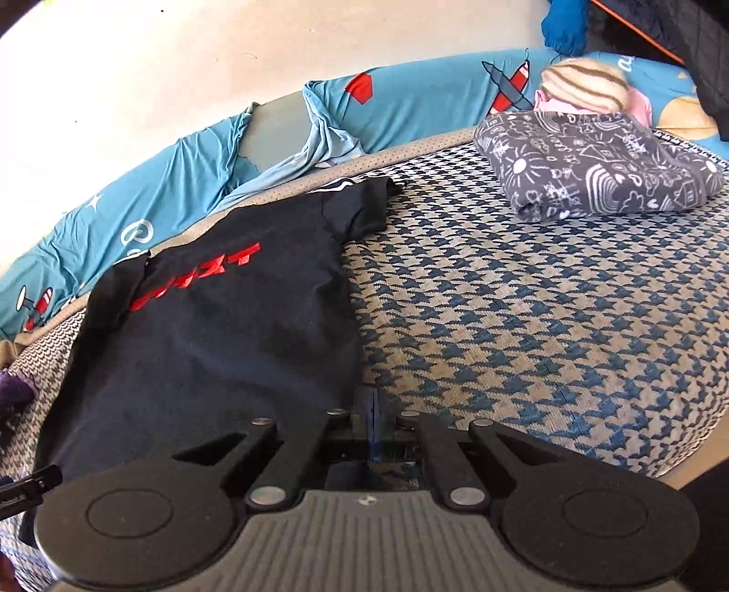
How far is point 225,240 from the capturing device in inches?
17.18

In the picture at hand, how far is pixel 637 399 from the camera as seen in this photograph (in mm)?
160

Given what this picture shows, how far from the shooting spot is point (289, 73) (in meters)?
0.52

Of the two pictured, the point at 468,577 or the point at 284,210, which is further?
the point at 284,210

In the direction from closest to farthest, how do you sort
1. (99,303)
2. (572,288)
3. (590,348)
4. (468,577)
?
(468,577)
(590,348)
(572,288)
(99,303)

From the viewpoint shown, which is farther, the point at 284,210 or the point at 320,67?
the point at 320,67

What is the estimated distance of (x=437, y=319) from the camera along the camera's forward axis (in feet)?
0.82

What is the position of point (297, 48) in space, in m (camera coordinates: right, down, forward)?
(-0.131, -0.511, 0.491)

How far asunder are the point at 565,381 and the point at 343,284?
0.641 feet

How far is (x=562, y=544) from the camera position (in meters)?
0.04

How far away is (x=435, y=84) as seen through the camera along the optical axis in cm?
51.1

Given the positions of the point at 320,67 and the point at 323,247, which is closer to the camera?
the point at 323,247

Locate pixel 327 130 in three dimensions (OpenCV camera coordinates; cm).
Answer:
(-6.3, -30.5, 49.9)

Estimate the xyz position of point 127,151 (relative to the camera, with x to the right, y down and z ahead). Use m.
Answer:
(-0.482, -0.333, 0.502)

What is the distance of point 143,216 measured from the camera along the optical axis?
501 millimetres

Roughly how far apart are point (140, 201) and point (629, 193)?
711 mm

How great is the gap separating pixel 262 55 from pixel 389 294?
0.56 m

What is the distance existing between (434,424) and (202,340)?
0.27 m

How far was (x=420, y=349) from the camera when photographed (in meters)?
0.23

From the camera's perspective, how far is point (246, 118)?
1.569 ft

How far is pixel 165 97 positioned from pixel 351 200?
480 millimetres

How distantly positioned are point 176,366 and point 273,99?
1.731ft

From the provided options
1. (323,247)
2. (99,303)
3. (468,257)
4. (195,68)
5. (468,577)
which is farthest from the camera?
(195,68)
